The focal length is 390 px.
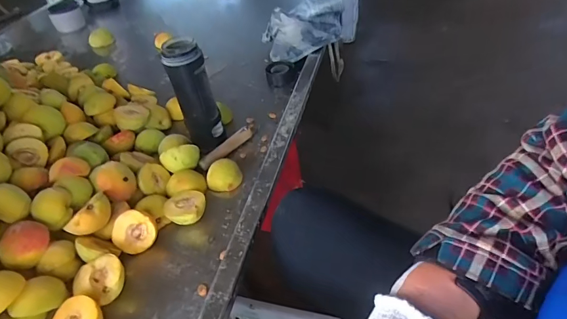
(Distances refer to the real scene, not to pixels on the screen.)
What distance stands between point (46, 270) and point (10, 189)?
0.408 feet

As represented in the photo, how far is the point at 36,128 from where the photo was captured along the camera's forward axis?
634 mm

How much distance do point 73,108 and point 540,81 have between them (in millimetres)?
1628

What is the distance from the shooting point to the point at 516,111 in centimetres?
155.6

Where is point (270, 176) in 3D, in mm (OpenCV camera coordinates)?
(-20, 24, 570)

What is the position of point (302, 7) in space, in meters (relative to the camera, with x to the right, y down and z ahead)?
(0.044, -0.355, 0.914)

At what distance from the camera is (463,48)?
5.039 feet

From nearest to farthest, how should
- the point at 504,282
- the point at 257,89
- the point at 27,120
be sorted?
the point at 504,282 → the point at 27,120 → the point at 257,89

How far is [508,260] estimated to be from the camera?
0.295 m

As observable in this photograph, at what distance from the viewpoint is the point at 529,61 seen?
1551 millimetres

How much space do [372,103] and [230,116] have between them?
36.56 inches

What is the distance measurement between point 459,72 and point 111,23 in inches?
53.42

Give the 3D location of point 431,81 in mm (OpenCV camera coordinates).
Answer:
(576, -305, 1523)

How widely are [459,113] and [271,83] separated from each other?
1.018 metres

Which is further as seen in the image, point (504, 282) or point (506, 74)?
point (506, 74)

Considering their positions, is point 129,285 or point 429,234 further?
point 129,285

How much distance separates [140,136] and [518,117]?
146.6 cm

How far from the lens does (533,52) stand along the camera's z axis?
1.557m

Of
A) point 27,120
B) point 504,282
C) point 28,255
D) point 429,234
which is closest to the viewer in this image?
point 504,282

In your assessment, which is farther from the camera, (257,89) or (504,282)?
(257,89)

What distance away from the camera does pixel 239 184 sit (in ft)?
2.104

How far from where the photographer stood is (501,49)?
1.557 m

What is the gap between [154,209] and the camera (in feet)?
1.938
